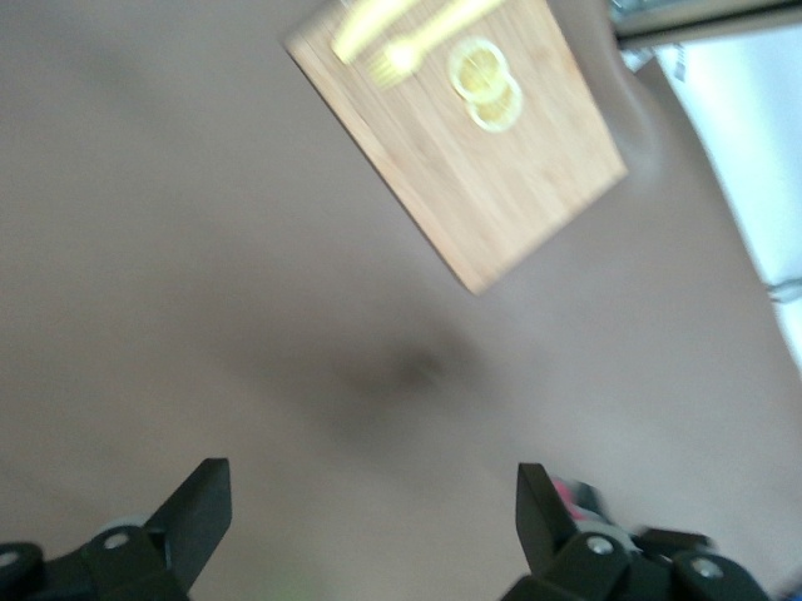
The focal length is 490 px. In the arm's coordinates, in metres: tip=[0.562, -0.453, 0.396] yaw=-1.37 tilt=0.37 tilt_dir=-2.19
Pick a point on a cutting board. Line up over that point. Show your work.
Cutting board: at (489, 194)
Going straight down, the gripper lands at: (299, 238)
Offset right in the image ≈ 0.215 m
Offset up in the image ≈ 0.039 m
Image right, in the arm's axes = (cos(yaw), sin(yaw)) = (cos(-1.37), sin(-1.37)) = (0.199, -0.980)
Image up, in the arm's axes = (-sin(yaw), cos(yaw)) = (0.980, 0.199)
Move = offset right × image right + offset up × image up = 0.215 × (0.199, -0.980) + 0.039 × (0.980, 0.199) = (0.081, -0.203) m
Goal = tip + move = (0.562, -0.453) + (0.081, -0.203) = (0.643, -0.656) m
Length of the move = √(0.081² + (-0.203)²) = 0.219 m
Lined up before the move (within 0.02 m)? 0.219 ≥ 0.02, so no
